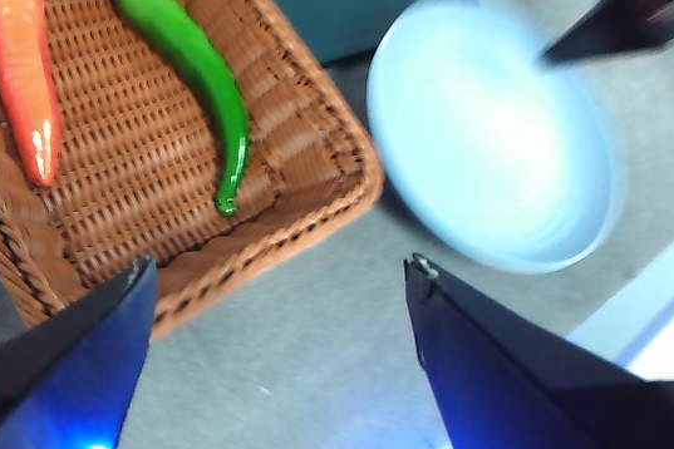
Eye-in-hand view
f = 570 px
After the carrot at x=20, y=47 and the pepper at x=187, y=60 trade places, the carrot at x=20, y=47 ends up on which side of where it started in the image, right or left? right
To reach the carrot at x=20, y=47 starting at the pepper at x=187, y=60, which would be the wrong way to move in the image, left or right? right
